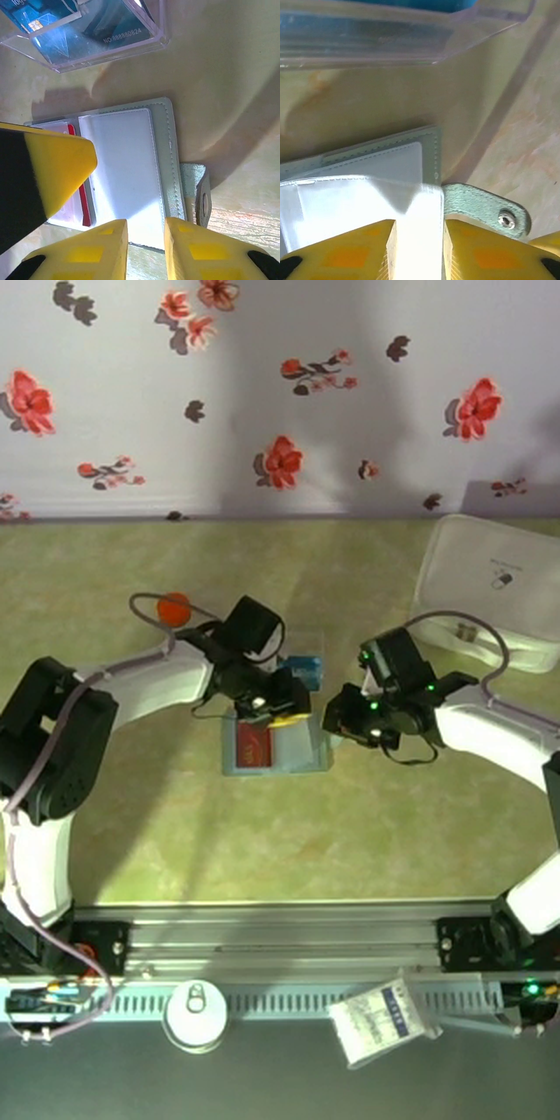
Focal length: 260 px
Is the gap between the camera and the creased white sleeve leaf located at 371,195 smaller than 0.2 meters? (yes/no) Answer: yes
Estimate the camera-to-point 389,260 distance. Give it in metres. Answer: 0.080 meters
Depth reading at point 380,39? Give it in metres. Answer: 0.086 meters
